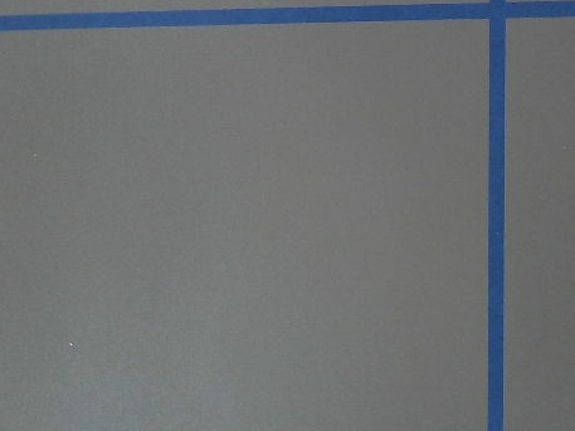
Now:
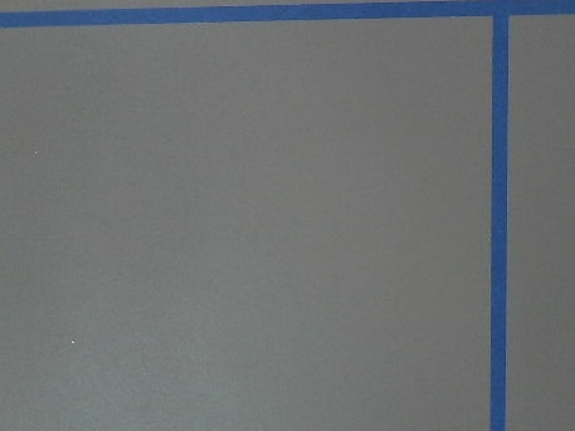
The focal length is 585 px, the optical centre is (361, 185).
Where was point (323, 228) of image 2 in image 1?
[322, 230]
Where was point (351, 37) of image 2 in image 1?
[349, 39]
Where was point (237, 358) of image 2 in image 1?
[235, 360]
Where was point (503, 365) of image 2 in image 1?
[501, 366]
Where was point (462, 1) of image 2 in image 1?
[459, 4]
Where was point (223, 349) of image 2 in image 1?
[221, 351]
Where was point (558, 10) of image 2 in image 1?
[554, 13]
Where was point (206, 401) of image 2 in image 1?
[205, 403]
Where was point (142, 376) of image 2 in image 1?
[141, 378]
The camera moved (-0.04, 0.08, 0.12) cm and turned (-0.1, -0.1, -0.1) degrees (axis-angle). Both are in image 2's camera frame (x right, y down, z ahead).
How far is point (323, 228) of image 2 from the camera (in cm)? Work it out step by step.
Match in image 1: (322, 230)
Lens distortion: small
With the camera's turn undone = (322, 230) rotated by (0.1, 0.1, 0.1) degrees = (323, 229)
Parallax in y = 229 - 228 = 1 px, too small to triangulate
Depth by eye ≈ 38.1 cm
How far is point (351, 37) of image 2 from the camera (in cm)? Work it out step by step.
Match in image 1: (349, 39)
Lens distortion: small
With the camera's turn undone = (349, 39) rotated by (0.1, 0.1, 0.1) degrees = (350, 38)
Parallax in x = 350 - 351 = -1 px, too small to triangulate
Depth by eye ≈ 37.0 cm
